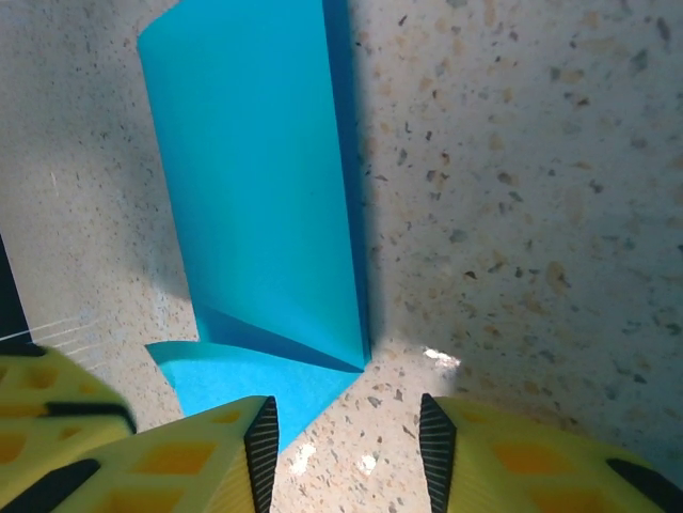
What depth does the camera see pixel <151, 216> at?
around 18.8 centimeters

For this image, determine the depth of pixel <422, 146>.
around 8.5 centimeters

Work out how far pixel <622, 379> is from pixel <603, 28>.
around 5.6 centimeters

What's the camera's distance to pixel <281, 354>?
around 13.8 centimeters

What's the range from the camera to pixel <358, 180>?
around 9.9 centimeters

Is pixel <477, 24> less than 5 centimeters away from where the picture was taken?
no

